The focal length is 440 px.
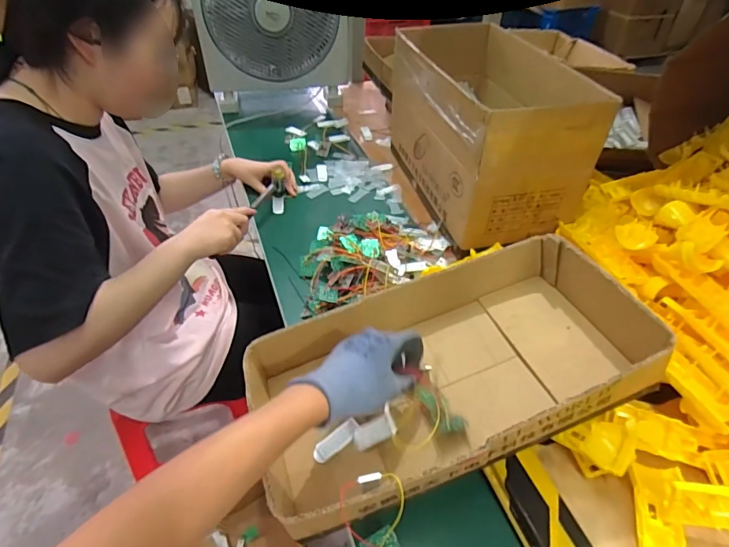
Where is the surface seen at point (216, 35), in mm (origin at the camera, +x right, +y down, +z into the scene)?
(-376, -605, 1122)

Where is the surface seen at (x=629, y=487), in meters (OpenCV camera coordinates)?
(0.276, 0.223, 0.460)

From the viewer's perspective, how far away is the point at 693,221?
1.934ft

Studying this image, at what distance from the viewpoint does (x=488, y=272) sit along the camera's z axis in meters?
0.60

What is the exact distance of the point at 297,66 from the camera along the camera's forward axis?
1205 mm

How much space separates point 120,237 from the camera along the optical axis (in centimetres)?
67.9

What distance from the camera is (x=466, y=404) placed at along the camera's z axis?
0.51 metres

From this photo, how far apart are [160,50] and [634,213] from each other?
826 millimetres

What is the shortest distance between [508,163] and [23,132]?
61.3 cm

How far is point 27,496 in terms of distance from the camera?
1169mm

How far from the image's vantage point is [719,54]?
76.3 cm

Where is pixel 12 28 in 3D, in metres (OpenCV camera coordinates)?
(-0.479, -0.333, 0.602)

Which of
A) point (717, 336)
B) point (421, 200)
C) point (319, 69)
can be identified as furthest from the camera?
point (319, 69)

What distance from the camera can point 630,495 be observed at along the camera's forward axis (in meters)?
0.46

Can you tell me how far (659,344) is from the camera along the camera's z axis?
0.45m

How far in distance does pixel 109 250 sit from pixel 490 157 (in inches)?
22.69

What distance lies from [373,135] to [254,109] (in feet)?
1.34

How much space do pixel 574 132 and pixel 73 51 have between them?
2.307 ft

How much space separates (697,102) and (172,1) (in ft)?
3.00

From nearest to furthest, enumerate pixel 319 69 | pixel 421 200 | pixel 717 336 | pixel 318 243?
pixel 717 336, pixel 318 243, pixel 421 200, pixel 319 69

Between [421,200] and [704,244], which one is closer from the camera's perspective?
[704,244]

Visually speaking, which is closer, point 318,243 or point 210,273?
point 318,243
